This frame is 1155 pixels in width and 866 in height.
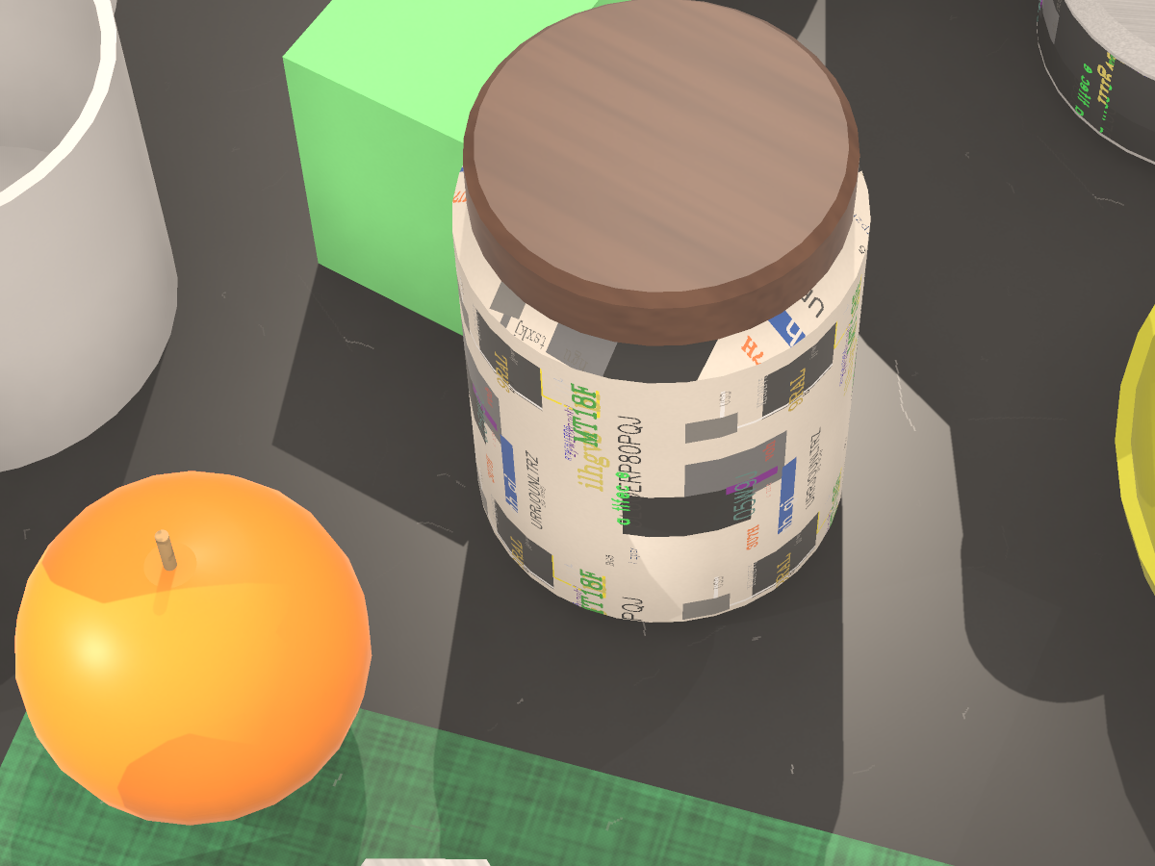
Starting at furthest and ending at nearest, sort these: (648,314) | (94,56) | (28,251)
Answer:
1. (94,56)
2. (28,251)
3. (648,314)

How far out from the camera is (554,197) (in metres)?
0.476

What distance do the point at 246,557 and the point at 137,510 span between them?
0.023 m

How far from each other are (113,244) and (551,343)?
0.116 m

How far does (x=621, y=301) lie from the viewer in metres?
0.465

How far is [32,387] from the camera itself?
0.561m

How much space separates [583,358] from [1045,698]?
0.130m

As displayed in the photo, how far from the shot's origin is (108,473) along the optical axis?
57.9cm

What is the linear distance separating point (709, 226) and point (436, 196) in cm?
10.1

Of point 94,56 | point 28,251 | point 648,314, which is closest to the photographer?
point 648,314

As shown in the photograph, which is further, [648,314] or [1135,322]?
[1135,322]

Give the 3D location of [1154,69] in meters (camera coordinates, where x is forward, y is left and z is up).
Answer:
(0.590, -0.123, 0.078)

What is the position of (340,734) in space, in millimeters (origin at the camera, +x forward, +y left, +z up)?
(513, 44, -56)

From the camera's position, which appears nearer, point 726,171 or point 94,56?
point 726,171

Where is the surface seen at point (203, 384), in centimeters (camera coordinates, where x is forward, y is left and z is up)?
(59.1, 8.0, 1.0)

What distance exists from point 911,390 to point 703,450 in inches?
3.97

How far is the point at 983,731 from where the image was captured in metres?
0.541

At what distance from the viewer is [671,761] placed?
1.769 feet

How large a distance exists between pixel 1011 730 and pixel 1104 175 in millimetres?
141

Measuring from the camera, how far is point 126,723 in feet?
1.608

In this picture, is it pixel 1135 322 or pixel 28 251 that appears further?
pixel 1135 322

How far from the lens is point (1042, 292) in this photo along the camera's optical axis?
59.9 centimetres

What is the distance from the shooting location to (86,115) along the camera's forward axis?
1.728ft
